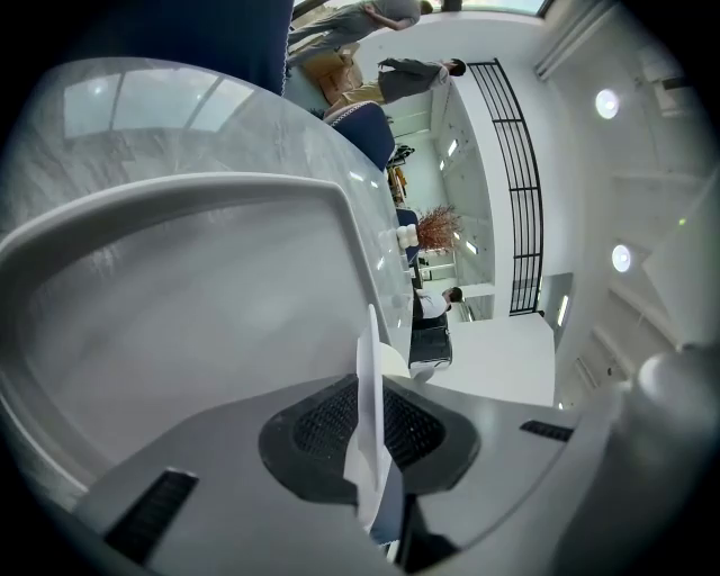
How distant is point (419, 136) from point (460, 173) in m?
1.92

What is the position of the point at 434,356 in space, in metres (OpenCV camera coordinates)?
(1.264, 1.174, 2.776)

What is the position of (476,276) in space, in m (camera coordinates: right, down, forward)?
(3.131, -0.379, 4.210)

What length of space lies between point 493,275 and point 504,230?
1.04 m

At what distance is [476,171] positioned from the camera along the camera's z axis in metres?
2.88

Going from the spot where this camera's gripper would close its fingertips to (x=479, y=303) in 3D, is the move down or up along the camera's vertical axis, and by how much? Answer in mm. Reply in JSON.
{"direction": "down", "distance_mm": 313}

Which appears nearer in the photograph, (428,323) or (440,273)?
(428,323)

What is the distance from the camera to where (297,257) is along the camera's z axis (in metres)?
0.13

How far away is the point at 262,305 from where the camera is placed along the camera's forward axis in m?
0.10

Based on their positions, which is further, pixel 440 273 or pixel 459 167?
pixel 440 273

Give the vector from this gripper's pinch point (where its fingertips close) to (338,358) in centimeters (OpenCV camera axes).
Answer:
(-3.3, 1.5, 5.1)

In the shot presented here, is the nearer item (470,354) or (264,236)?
(264,236)

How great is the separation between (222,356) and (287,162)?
17.6 centimetres

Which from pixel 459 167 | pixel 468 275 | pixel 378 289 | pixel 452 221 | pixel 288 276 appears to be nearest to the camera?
pixel 288 276

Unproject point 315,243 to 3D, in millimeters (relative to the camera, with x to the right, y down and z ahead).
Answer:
(-44, -43, 152)

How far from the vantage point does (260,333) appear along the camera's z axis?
0.09 metres

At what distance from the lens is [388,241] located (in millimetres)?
493

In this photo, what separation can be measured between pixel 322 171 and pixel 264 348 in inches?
8.69

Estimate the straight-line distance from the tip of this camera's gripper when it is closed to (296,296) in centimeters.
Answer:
7.7

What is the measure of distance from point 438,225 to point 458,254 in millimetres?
5117

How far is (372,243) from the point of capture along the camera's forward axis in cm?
34.4

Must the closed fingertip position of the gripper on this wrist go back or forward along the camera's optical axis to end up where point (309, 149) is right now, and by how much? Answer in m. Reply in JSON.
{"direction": "forward", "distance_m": 0.065}

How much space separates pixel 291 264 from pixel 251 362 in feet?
0.24

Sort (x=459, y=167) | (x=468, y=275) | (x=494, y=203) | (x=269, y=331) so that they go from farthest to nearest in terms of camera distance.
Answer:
(x=468, y=275)
(x=459, y=167)
(x=494, y=203)
(x=269, y=331)

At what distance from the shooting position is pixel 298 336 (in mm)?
120

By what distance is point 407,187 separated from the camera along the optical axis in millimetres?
4950

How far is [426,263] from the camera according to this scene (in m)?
5.12
